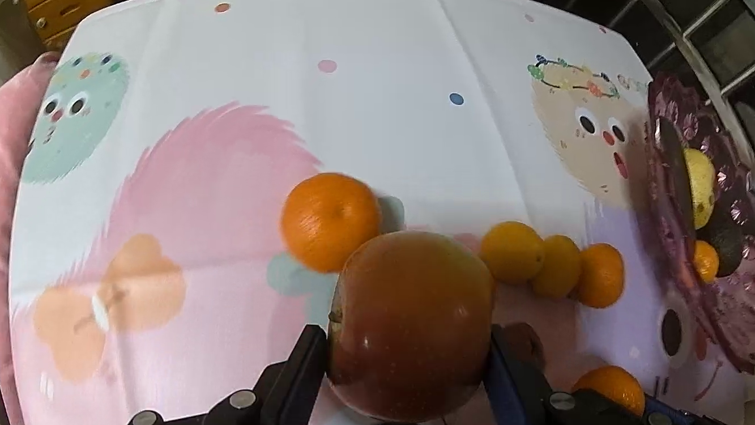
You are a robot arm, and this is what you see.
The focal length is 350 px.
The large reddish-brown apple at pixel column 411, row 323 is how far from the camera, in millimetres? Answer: It's roughly 90 millimetres from the lens.
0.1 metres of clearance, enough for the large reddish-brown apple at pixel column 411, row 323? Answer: Yes.
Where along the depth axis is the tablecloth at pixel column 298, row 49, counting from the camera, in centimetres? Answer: 20.4 centimetres, roughly.
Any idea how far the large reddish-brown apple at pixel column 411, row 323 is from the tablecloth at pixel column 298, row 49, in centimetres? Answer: About 20.5 centimetres, straight-line.
